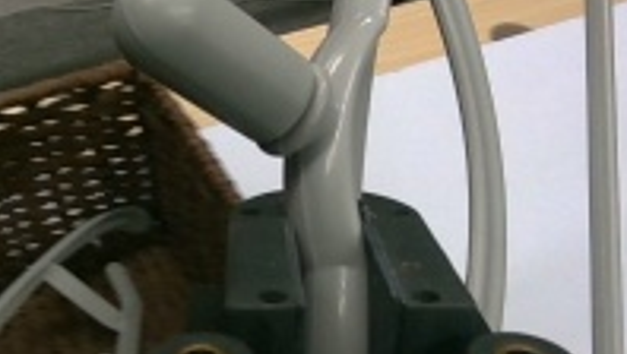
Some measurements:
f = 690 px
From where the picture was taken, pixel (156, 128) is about 335 mm away.
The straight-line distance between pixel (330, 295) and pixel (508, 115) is 469 mm.
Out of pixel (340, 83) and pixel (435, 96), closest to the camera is pixel (340, 83).
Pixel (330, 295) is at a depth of 93 mm.
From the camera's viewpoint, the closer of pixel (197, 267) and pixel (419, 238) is pixel (419, 238).
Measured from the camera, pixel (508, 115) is 535 mm away.
